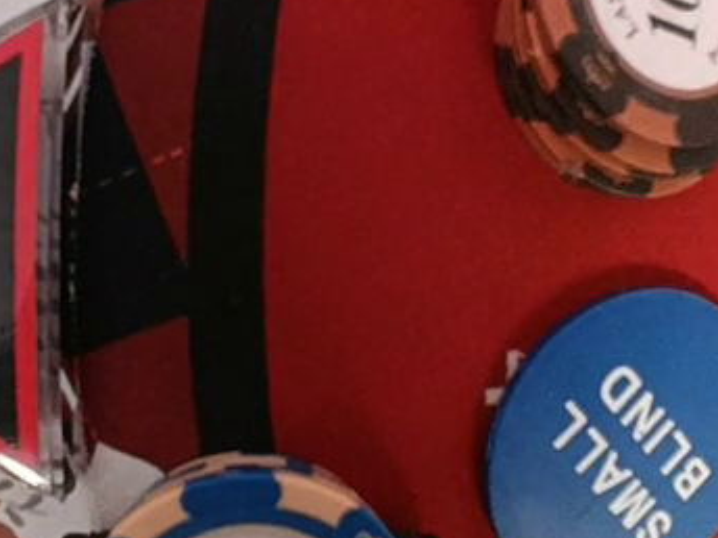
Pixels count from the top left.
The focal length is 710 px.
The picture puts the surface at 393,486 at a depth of 3.9 inches.
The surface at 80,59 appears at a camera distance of 3.4 inches.
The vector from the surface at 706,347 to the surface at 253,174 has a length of 2.8 inches.
